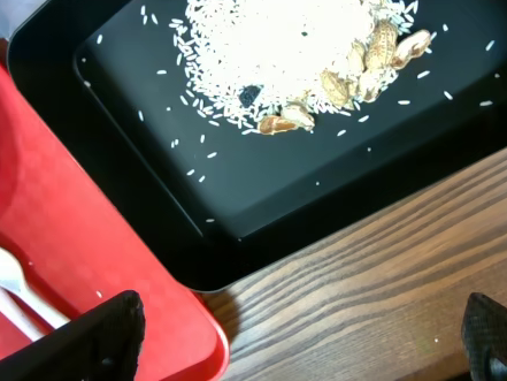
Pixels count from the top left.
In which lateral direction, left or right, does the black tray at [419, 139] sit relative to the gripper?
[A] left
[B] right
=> B
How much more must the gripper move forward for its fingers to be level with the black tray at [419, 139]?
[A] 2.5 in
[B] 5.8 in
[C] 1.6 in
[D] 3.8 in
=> B
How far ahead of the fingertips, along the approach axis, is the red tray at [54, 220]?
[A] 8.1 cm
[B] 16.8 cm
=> B
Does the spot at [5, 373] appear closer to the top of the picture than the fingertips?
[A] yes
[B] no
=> B
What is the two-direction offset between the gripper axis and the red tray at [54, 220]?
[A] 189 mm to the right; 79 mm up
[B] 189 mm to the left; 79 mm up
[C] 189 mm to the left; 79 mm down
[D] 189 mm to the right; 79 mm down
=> C
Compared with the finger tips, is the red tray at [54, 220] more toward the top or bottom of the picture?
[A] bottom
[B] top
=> B
